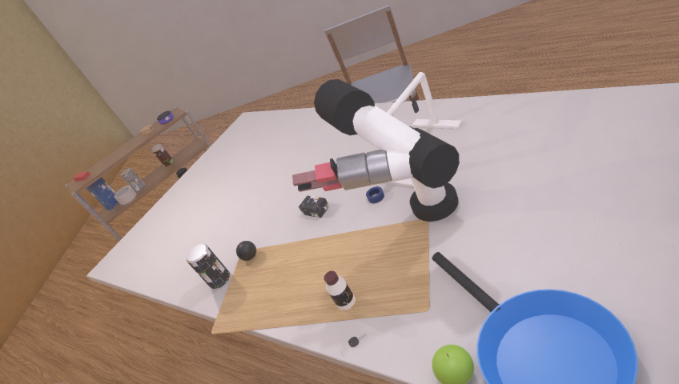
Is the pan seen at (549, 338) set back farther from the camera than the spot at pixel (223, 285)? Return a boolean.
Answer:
False
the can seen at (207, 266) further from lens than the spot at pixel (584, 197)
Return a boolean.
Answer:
True
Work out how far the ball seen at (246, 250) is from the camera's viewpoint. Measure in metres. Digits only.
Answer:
1.255
